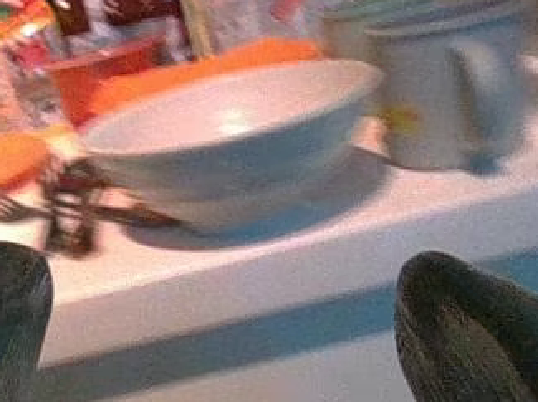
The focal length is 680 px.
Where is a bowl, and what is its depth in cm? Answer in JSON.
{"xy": [219, 153], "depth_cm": 30.2}
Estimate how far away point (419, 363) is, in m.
0.095
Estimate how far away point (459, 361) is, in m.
0.083
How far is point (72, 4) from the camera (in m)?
0.720
